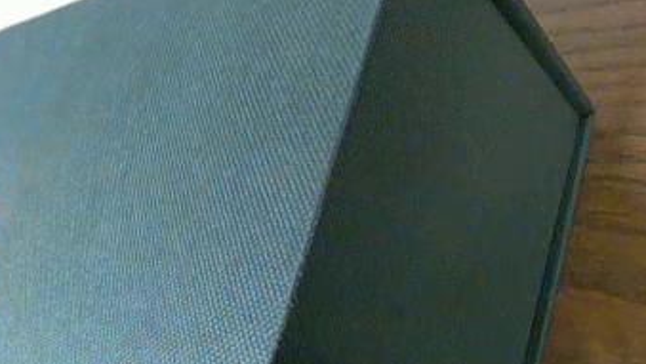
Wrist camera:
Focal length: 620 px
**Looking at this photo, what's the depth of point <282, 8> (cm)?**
Close to 11.2 centimetres.

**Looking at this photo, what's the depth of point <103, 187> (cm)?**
Close to 13.1 centimetres.

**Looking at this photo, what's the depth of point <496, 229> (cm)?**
Close to 12.4 centimetres.

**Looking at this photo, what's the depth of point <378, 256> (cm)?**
Close to 9.9 centimetres.

